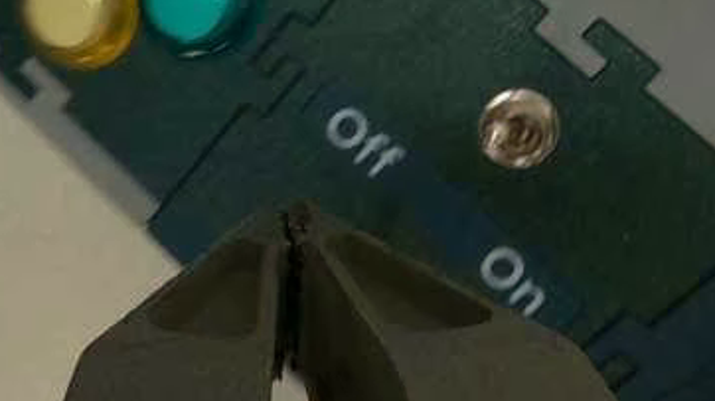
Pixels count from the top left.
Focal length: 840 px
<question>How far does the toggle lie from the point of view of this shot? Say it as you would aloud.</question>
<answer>seven inches</answer>
